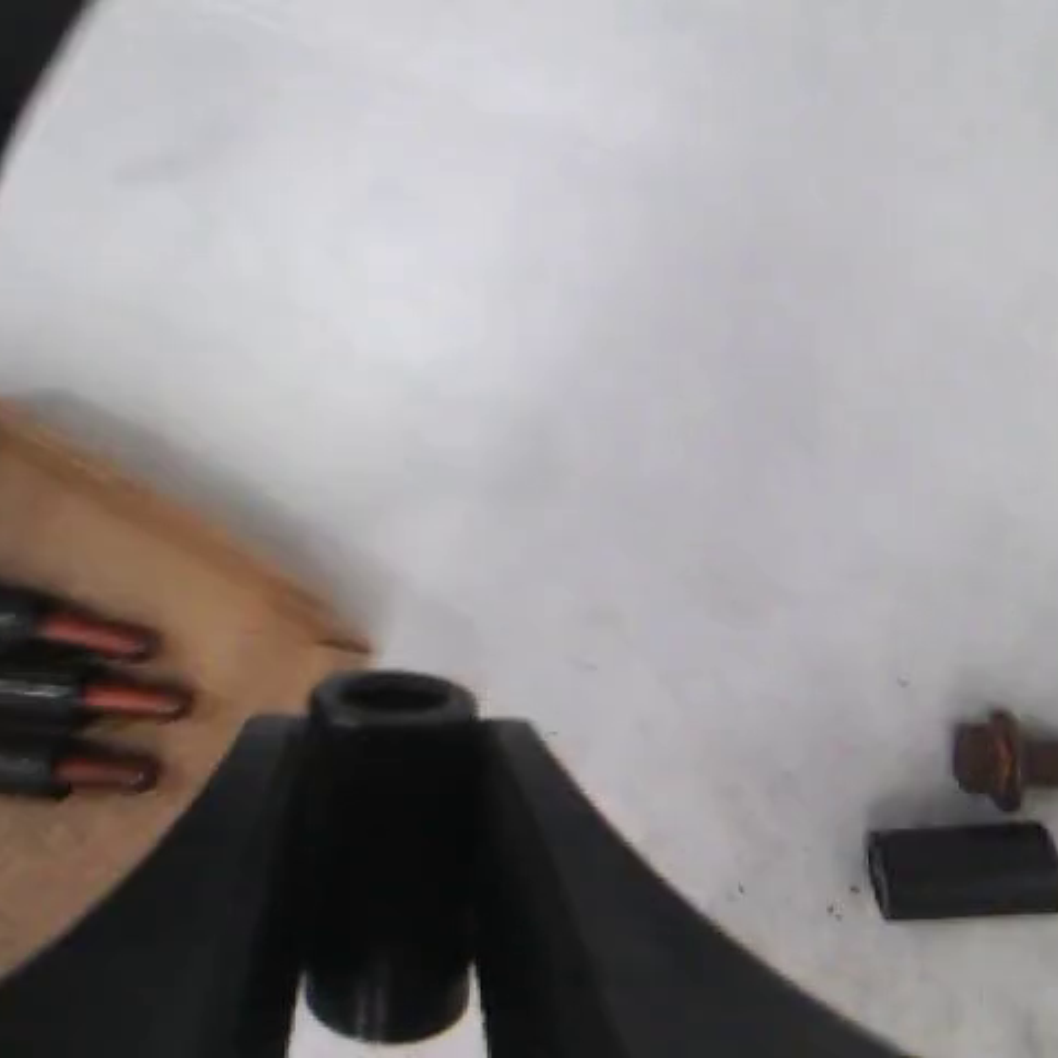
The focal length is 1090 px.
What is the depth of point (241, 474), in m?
0.34
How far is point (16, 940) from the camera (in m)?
0.31
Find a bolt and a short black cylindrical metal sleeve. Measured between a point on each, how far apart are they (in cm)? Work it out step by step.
Bolt: pixel (997, 761), depth ≈ 25.6 cm
Short black cylindrical metal sleeve: pixel (937, 871), depth ≈ 25.5 cm
Offset in the image plane ≈ 2.9 cm
Depth offset = 25.6 − 25.5 = 0.1 cm
Straight-line distance = √(offset in the image plane² + depth offset²) = √(2.9² + 0.1²) = 2.9 cm
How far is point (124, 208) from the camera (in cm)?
37.4
